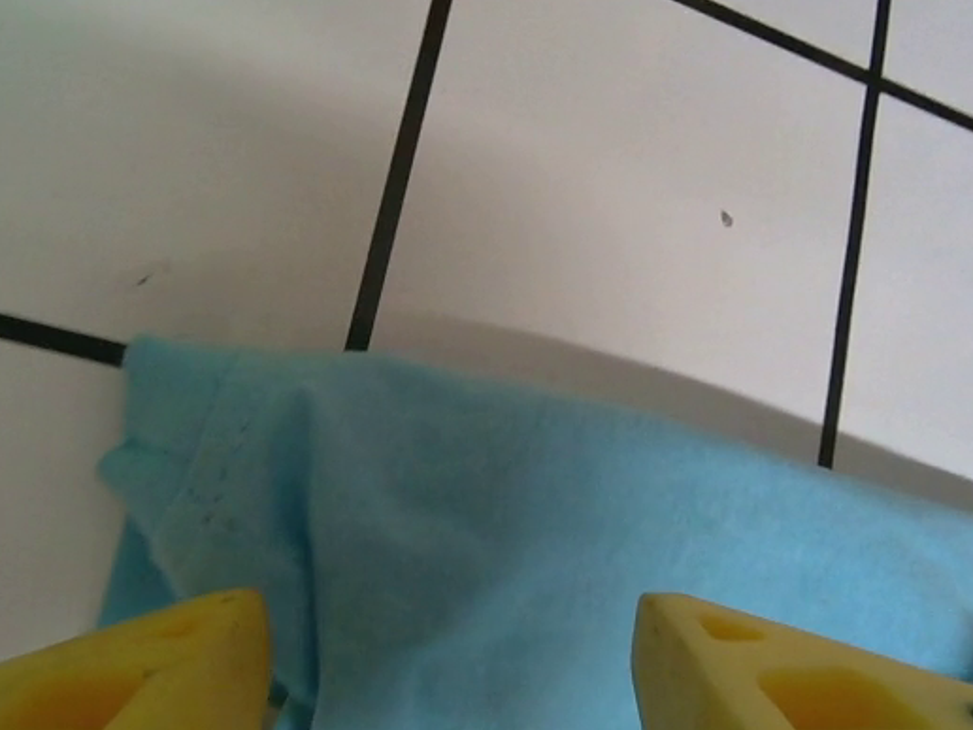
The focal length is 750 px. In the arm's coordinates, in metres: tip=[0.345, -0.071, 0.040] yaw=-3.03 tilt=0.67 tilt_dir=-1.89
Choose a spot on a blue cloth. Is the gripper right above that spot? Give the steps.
Blue cloth: pixel (453, 540)
Going straight down, the gripper lands at: (405, 598)
Offset right in the image ≈ 0.009 m
Offset up in the image ≈ 0.008 m
Image right, in the arm's axes = (cos(yaw), sin(yaw)) = (cos(-3.03), sin(-3.03)) = (-0.994, -0.111)
Image up, in the arm's axes = (-sin(yaw), cos(yaw)) = (0.111, -0.994)
Move = offset right × image right + offset up × image up = 0.009 × (-0.994, -0.111) + 0.008 × (0.111, -0.994) = (-0.008, -0.009) m
Target = tip + move = (0.345, -0.071) + (-0.008, -0.009) = (0.337, -0.080) m
Distance to move = √((-0.008)² + (-0.009)²) = 0.012 m
Lined up (within 0.02 m)? 0.012 < 0.02, so yes
